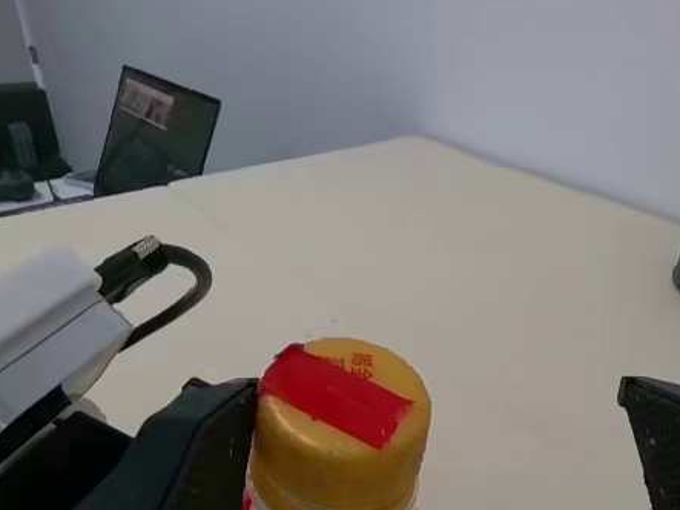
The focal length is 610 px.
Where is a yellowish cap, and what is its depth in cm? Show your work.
Pixel: (335, 486)
Endpoints: (257, 426), (424, 450)
Size in pixels = sqrt((424 - 257)**2 + (450 - 426)**2) = 169 px
True size ~ 2.9 cm
Distance = focal length * true size / size in pixels = 610 * 2.9 / 169 = 10.5 cm
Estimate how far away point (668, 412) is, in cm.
8.9
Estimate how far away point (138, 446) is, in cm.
7.4
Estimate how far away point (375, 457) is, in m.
0.10
